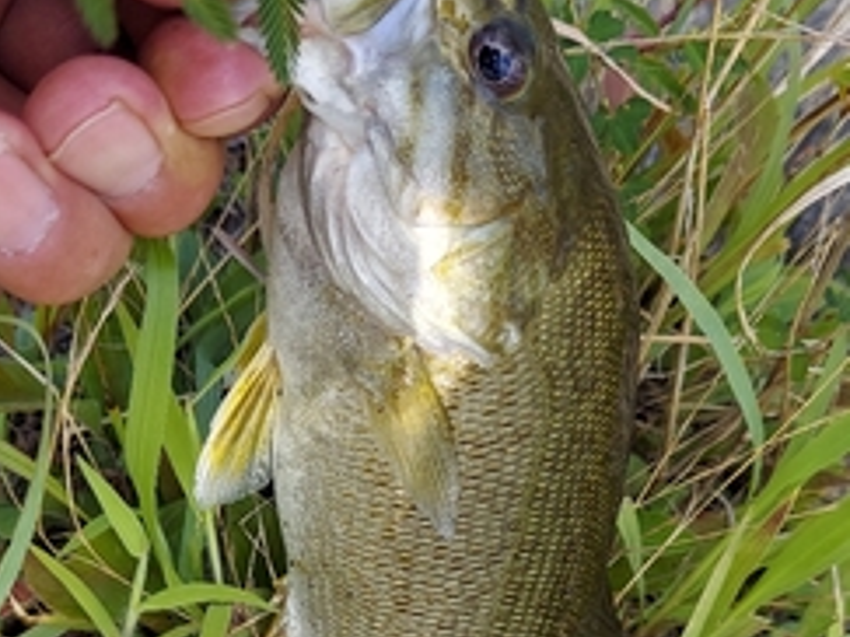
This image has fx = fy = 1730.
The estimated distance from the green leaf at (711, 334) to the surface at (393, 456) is 70 millimetres.
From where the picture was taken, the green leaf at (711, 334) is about 352 millimetres away.
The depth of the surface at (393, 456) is 344 millimetres.
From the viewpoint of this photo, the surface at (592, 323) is 342 millimetres away.
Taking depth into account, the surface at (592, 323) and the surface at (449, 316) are 29 millimetres apart.
